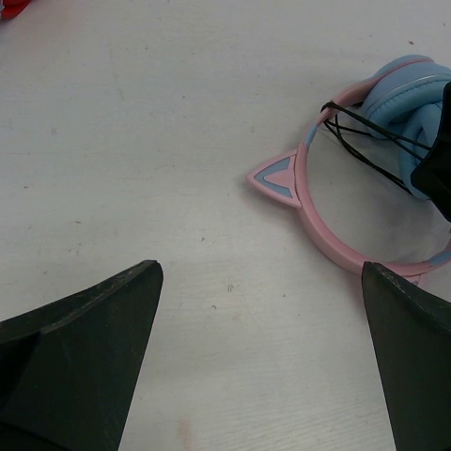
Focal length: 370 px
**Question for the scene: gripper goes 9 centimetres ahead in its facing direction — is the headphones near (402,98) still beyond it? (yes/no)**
Yes

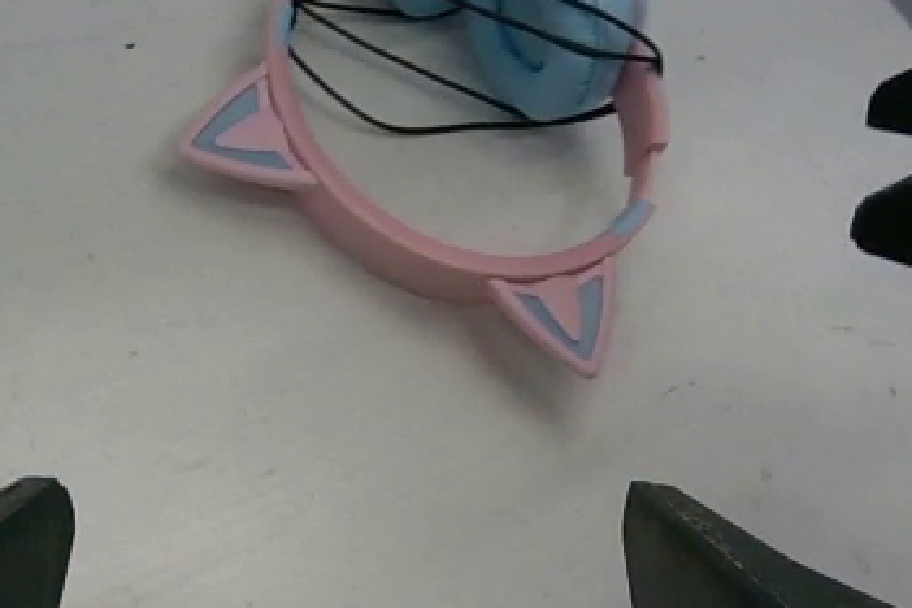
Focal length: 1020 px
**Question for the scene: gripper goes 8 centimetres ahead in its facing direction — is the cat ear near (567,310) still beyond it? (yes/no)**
Yes

